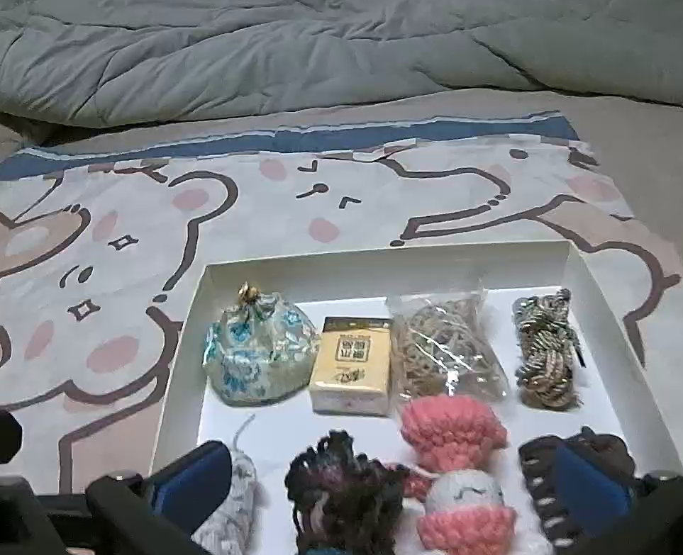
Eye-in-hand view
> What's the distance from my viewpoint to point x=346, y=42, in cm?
approx. 79.2cm
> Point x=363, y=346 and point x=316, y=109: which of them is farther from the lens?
point x=316, y=109
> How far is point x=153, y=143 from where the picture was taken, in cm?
approx. 75.9cm
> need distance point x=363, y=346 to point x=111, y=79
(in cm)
approx. 67.7cm
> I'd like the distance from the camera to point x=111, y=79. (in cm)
approx. 77.2cm
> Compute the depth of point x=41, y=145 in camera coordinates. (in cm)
approx. 84.4cm
